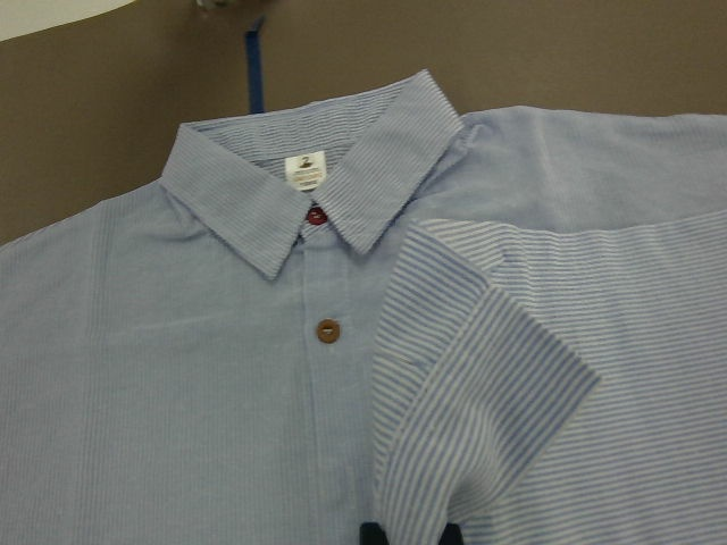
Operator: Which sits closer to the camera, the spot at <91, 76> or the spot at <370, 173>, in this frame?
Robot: the spot at <370, 173>
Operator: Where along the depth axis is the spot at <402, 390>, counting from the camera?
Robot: around 192 millimetres
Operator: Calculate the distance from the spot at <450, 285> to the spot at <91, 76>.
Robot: around 332 millimetres
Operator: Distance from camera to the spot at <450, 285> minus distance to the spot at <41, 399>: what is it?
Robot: around -97 millimetres
